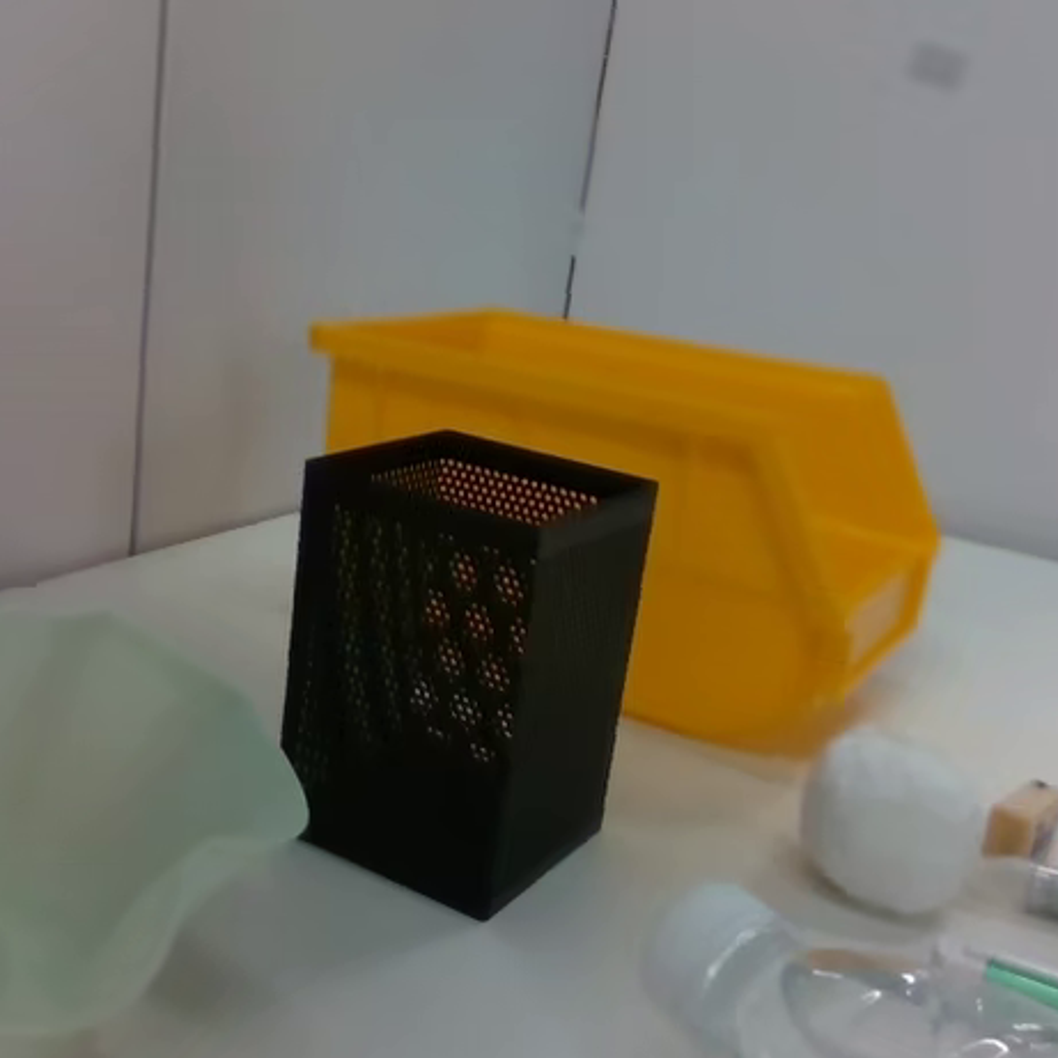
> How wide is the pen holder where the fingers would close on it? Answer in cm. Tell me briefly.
It's about 9.5 cm across.
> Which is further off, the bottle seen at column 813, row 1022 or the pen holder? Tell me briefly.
The pen holder, it's more distant.
